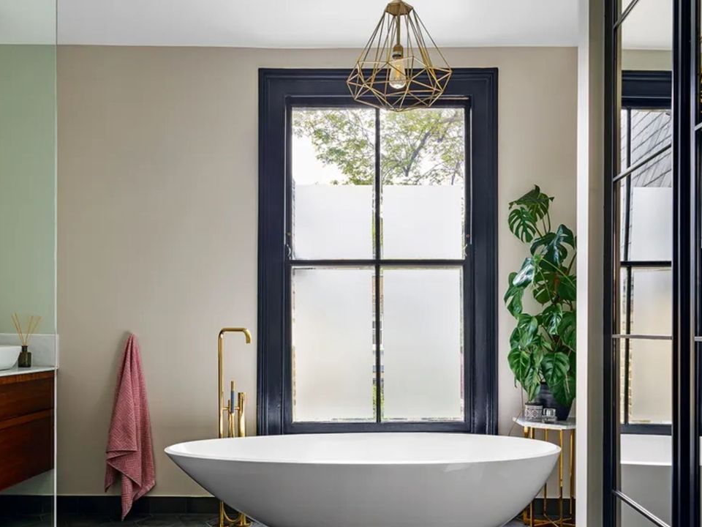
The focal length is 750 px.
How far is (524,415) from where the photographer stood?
3.73m

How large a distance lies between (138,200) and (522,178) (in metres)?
2.08

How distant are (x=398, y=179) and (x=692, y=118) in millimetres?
2424

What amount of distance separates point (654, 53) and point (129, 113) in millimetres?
2952

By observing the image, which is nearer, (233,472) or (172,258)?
(233,472)

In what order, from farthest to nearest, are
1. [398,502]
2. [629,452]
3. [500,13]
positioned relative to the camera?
[500,13] → [398,502] → [629,452]

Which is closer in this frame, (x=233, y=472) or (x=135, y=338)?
(x=233, y=472)

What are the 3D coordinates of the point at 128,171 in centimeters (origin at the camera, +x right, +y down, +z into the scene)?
(-120, -50, 415)

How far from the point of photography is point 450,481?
9.95ft

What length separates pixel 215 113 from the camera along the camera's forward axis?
4146 mm

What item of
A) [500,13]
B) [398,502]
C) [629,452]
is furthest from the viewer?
[500,13]

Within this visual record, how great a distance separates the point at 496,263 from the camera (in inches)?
159

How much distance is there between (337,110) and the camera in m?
4.21

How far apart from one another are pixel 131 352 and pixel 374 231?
1443 mm

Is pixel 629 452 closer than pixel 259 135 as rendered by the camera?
Yes

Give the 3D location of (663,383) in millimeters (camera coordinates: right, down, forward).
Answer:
(827, 318, 1963)

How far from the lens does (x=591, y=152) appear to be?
248cm

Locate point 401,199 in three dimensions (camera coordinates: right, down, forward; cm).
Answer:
(28, -35, 417)

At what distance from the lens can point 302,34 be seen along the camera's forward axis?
3.95 meters

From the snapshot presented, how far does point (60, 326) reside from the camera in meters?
4.10

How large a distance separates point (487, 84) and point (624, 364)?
88.2 inches

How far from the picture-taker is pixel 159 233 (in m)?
4.13

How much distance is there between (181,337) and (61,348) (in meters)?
0.65
